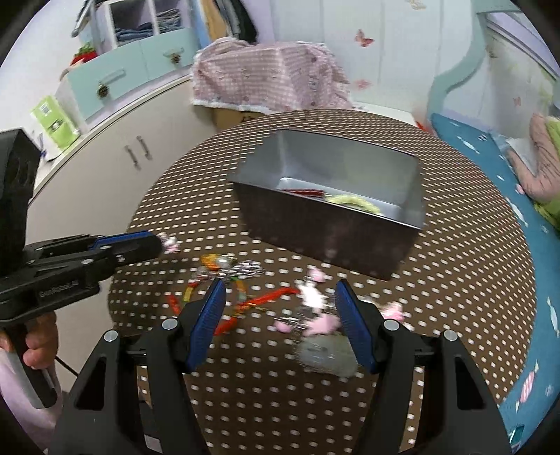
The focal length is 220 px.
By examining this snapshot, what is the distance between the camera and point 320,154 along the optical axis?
20.9 cm

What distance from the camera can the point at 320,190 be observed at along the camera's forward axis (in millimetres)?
226

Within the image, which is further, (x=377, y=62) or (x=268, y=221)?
(x=377, y=62)

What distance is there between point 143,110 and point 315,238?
92.4 cm

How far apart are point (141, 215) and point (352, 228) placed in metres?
0.260

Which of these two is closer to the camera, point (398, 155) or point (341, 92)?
point (398, 155)

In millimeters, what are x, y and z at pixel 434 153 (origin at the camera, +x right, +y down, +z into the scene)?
(261, -126, 279)

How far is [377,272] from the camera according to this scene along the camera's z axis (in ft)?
0.522

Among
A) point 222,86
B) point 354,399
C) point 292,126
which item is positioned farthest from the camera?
point 222,86

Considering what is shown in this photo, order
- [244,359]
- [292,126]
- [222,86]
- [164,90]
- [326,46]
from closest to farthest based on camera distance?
[244,359]
[292,126]
[164,90]
[222,86]
[326,46]

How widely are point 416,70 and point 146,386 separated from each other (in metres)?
1.729

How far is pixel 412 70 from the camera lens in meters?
0.926

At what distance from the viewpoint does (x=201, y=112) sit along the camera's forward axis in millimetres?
965

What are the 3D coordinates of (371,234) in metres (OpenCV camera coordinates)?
(0.059, 0.004, 0.132)

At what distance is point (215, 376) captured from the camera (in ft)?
0.415

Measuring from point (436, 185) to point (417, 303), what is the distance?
17.5cm

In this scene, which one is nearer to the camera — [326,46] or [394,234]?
[394,234]

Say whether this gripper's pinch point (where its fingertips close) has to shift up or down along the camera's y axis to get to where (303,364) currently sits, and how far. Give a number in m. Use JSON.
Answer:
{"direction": "down", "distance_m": 0.057}

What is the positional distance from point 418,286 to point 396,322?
0.111 meters

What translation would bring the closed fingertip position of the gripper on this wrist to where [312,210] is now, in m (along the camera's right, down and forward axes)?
(0.020, -0.048, 0.011)

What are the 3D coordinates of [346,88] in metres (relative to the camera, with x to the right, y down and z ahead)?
(0.407, -0.849, 1.067)

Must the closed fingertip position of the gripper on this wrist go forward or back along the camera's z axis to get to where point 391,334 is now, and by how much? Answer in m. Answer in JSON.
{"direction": "back", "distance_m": 0.064}

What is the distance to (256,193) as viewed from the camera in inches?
6.03

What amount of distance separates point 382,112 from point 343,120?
1.105 metres

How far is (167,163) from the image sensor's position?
89.0 centimetres

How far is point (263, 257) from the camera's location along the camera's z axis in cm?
19.1

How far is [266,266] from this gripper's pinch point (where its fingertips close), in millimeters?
58
